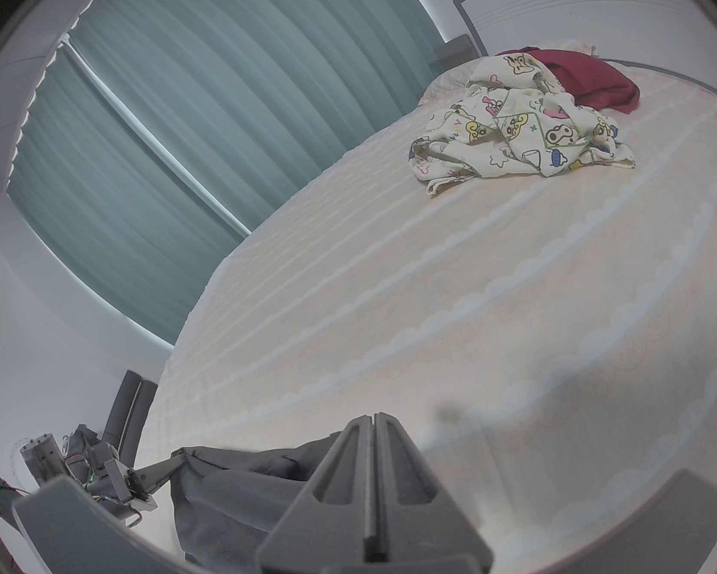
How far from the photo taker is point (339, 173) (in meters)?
0.77

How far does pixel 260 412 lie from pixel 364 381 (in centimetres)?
14.9

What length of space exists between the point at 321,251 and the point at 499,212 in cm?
28.4

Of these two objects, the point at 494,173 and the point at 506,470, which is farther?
the point at 494,173

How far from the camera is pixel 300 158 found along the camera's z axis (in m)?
1.26

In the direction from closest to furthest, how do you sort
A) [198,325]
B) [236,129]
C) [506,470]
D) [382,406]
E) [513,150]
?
[506,470] → [382,406] → [513,150] → [198,325] → [236,129]

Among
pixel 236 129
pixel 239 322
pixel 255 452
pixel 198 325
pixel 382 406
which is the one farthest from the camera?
pixel 236 129

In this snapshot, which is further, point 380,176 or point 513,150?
point 380,176

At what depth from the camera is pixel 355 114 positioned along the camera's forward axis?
3.810 ft

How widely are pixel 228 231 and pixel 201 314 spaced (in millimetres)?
879

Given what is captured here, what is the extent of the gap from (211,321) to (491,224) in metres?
0.71

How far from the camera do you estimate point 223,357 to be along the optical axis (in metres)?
0.38

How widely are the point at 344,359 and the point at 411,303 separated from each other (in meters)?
0.08

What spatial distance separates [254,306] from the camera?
17.25 inches

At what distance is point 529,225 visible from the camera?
0.553 ft

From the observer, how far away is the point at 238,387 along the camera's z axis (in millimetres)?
285

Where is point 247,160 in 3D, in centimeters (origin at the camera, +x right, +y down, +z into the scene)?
(-67.8, -78.3, 119.9)

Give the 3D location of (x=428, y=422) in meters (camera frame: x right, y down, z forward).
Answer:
(0.045, 0.088, 0.126)

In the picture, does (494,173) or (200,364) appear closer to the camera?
(494,173)

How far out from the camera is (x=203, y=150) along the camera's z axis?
109.1 cm

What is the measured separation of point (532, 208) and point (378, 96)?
142.3 cm

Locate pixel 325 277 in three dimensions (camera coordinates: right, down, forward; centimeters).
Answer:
(-4.8, -1.4, 32.4)

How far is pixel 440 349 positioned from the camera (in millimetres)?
154
